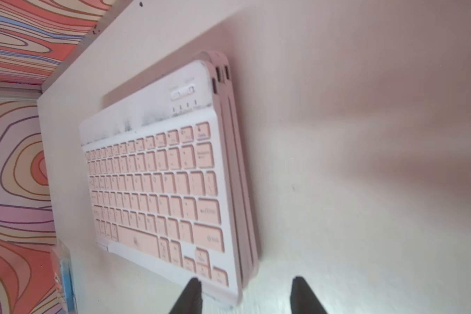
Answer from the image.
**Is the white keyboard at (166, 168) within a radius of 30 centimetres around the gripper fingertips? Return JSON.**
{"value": true}

